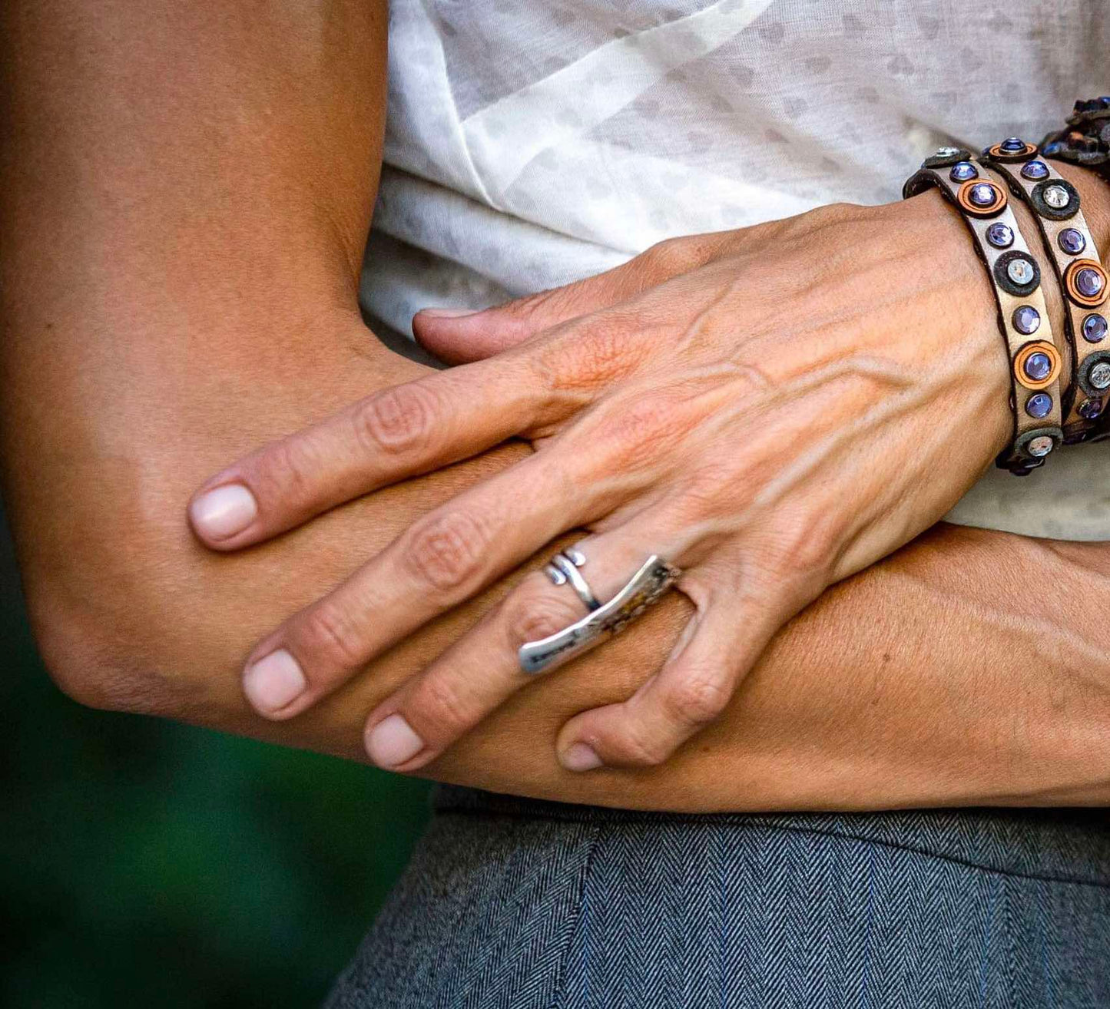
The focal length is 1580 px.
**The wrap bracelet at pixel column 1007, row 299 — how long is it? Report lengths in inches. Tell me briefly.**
3 inches or so.

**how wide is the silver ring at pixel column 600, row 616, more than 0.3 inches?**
yes

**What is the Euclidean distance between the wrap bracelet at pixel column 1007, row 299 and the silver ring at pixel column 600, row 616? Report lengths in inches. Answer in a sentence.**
They're about 5 inches apart.

